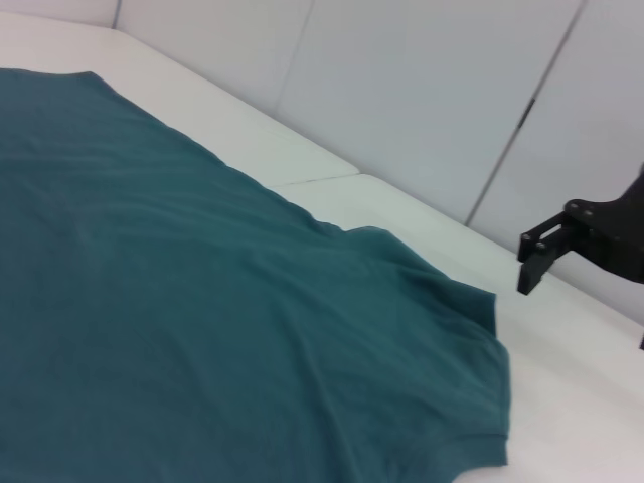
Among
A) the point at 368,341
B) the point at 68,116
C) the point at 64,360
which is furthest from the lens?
the point at 68,116

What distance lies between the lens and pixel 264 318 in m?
0.474

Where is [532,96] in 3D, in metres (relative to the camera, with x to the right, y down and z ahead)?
(0.290, -0.198, 0.823)

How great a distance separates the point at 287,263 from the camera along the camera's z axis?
571mm

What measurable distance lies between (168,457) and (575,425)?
13.73 inches

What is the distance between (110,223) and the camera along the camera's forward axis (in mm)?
513

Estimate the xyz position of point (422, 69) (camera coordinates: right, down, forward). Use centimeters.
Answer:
(15.5, -25.4, 89.4)

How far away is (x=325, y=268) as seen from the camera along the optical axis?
1.933 feet

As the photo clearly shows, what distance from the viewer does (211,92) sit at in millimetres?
1043

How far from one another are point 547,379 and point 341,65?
0.590 m

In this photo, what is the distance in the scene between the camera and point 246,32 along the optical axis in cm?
104.1

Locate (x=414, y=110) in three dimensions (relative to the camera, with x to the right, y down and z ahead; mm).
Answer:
(147, -200, 912)

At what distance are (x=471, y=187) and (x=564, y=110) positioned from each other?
0.521 feet

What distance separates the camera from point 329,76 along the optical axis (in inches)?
38.38

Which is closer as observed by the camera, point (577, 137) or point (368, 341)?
point (368, 341)

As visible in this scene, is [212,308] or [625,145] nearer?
[212,308]

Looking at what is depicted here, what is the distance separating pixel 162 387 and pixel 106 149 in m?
0.359

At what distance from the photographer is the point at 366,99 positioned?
94.9 cm

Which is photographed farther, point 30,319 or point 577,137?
point 577,137

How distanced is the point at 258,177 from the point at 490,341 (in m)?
0.346

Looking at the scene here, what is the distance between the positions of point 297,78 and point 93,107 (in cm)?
36.8

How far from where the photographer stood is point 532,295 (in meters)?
0.749

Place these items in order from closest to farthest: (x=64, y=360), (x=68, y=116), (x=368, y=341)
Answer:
(x=64, y=360) < (x=368, y=341) < (x=68, y=116)
